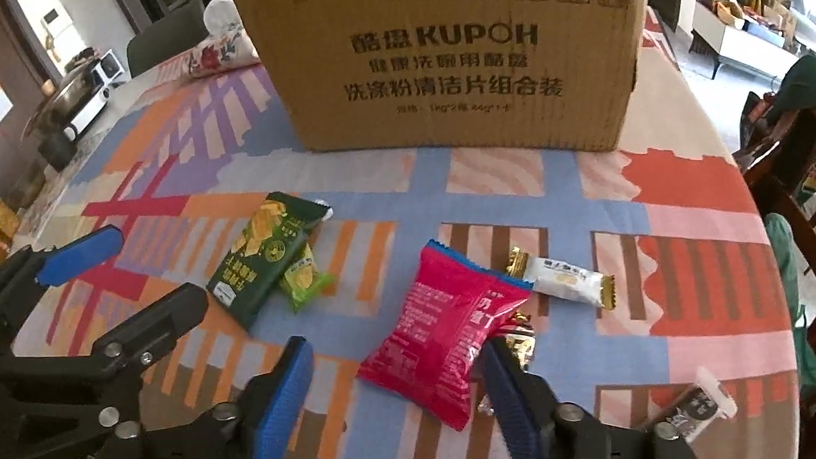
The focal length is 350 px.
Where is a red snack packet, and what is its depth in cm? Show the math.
Position in the image: (456, 301)
Edge pixels: (410, 399), (477, 265)
Size in pixels = sqrt((477 - 410)**2 + (399 - 265)**2) = 150 px
Actual size ~ 6.9 cm
Depth = focal length * actual size / size in pixels = 350 * 6.9 / 150 = 16.1 cm
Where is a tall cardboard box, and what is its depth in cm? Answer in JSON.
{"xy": [476, 29], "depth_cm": 15.7}
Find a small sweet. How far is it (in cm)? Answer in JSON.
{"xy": [564, 280], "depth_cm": 15.6}
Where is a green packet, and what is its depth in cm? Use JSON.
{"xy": [271, 241], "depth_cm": 20.4}
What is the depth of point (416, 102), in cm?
21.0
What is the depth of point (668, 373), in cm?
12.8
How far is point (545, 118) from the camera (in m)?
0.20
